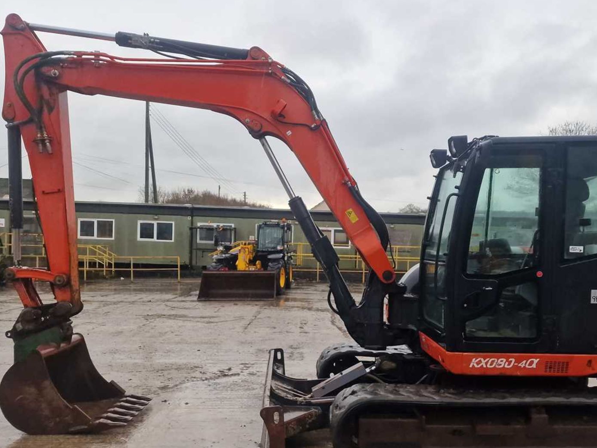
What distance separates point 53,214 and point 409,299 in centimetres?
324

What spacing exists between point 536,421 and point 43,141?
15.1 ft

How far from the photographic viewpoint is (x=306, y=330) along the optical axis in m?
10.2

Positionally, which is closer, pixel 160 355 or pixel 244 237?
pixel 160 355

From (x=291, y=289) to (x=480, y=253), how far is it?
1530cm

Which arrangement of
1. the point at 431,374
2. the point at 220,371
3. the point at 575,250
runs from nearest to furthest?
the point at 575,250, the point at 431,374, the point at 220,371

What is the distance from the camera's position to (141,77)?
4704 mm

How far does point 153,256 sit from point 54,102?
789 inches

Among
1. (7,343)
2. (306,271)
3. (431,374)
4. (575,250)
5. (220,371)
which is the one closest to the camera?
(575,250)

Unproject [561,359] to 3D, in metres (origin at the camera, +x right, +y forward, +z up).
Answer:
(1.89, 3.58, -0.97)

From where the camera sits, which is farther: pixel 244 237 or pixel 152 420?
pixel 244 237

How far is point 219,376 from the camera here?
658 cm

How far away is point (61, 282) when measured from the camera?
474cm

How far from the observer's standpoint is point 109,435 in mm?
4481

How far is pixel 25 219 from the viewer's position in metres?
24.5

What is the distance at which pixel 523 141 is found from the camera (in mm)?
3729

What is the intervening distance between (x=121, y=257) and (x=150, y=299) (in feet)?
32.1

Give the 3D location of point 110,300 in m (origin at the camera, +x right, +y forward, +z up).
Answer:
(-5.32, 15.00, -2.18)

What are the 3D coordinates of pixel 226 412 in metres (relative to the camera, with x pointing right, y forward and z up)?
(-0.71, 5.12, -1.88)

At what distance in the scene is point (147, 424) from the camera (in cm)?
478

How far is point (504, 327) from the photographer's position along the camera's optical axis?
3666mm

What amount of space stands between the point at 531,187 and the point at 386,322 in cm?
168

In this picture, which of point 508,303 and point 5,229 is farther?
point 5,229
